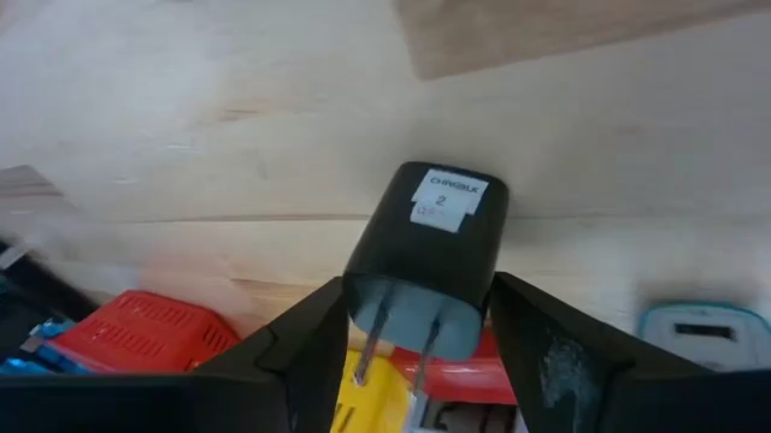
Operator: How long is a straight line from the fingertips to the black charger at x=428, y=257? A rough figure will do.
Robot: ~2 centimetres
